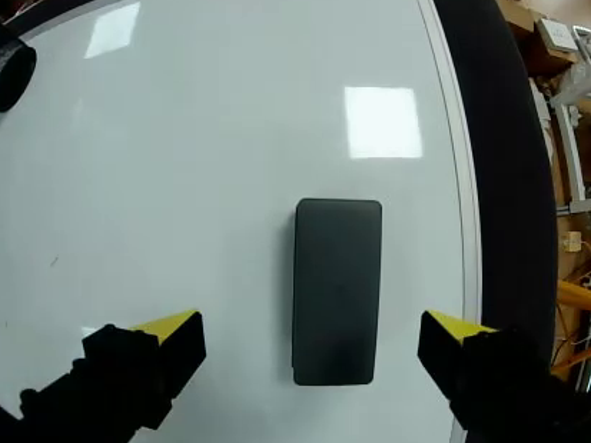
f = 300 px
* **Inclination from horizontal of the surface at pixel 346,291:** 2°
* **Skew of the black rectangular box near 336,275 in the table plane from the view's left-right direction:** 88°
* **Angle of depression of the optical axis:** 87°
